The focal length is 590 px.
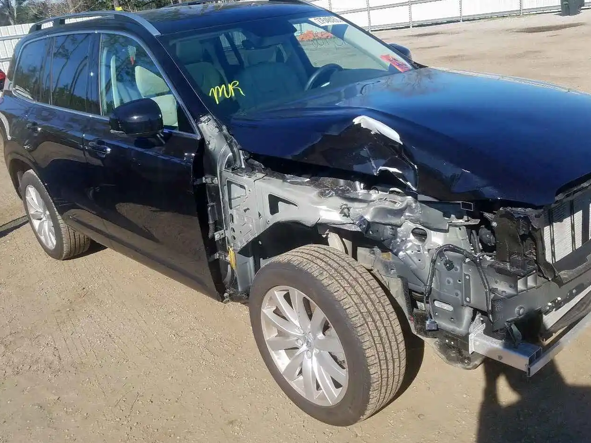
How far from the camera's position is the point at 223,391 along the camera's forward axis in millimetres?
3398

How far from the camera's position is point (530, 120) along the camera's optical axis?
2.68 metres

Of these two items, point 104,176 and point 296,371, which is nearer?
point 296,371

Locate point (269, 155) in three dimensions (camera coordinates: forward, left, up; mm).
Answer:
(2933, 125, 324)

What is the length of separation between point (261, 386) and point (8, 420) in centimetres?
145

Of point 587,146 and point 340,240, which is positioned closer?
point 587,146

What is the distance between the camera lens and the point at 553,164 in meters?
2.33

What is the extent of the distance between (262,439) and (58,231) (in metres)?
3.16

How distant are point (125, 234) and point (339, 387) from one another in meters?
2.02

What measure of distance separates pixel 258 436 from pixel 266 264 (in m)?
0.87

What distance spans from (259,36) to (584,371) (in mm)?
2770

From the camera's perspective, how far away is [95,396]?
354 centimetres

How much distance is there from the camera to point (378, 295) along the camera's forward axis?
2.68 meters

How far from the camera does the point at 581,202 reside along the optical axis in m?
2.53

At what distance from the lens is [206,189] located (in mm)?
3311

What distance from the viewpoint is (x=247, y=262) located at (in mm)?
3462

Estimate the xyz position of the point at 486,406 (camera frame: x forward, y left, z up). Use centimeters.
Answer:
(296, -96, -93)

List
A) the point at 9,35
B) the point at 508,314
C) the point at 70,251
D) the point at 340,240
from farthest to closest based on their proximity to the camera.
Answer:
the point at 9,35 → the point at 70,251 → the point at 340,240 → the point at 508,314

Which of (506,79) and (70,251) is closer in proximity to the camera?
(506,79)

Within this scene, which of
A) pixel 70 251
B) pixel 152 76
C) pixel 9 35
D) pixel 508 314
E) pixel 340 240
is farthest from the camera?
pixel 9 35

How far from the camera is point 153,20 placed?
12.6 ft

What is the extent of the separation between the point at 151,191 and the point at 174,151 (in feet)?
1.21

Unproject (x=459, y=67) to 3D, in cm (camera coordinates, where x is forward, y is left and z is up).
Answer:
(1260, -352, 329)
